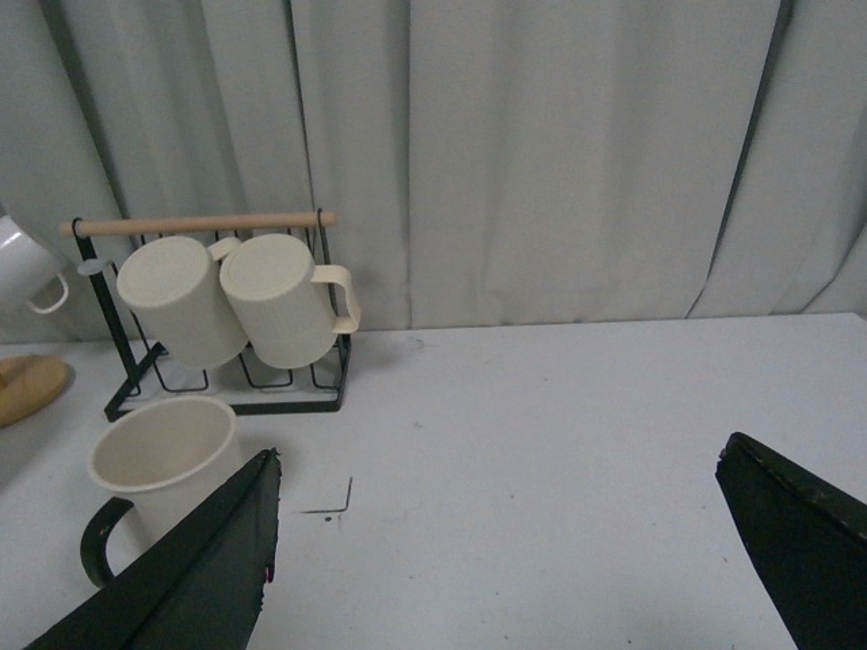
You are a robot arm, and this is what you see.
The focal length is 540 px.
- sideways offset the cup located at (272, 280) vs gripper
Use inches.
- Left 5.3 inches
- what's the forward distance to the cup located at (272, 280) from the fingertips along the gripper's axis
Use inches.
- Approx. 12.2 inches
